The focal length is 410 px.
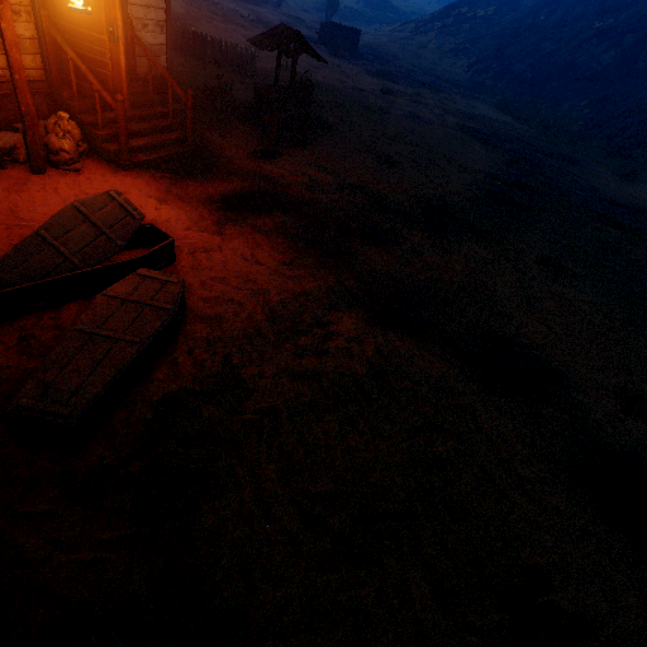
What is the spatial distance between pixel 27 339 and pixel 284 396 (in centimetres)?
246

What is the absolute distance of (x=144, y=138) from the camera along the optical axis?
25.4ft

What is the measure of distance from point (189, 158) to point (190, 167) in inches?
18.2

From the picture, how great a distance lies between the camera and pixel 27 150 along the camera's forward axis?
6256 millimetres

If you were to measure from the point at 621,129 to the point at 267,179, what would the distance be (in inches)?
941

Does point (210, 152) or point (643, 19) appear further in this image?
point (643, 19)

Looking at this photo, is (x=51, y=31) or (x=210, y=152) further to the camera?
(x=210, y=152)

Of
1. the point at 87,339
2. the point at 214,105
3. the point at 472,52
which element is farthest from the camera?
the point at 472,52

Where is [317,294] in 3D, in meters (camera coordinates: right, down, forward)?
(-0.07, -0.40, 5.44)

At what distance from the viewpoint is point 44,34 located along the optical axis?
6.56 m

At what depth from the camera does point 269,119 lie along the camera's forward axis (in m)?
8.56

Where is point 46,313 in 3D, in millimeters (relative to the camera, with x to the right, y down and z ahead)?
(-2790, -111, 4253)

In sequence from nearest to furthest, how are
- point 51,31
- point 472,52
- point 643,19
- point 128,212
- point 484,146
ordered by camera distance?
point 128,212 → point 51,31 → point 484,146 → point 643,19 → point 472,52

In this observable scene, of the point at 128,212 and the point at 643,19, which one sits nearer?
the point at 128,212

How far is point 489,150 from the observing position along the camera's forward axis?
14.9 meters

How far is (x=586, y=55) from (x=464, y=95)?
39.8ft

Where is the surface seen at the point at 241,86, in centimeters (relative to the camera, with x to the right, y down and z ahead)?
(-291, -849, 1441)

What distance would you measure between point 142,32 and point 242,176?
352 centimetres

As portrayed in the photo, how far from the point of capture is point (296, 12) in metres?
47.2

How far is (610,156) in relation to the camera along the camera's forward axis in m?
19.9

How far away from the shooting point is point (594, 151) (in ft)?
65.4

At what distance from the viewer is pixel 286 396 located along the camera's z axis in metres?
3.83

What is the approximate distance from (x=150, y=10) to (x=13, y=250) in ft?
21.8
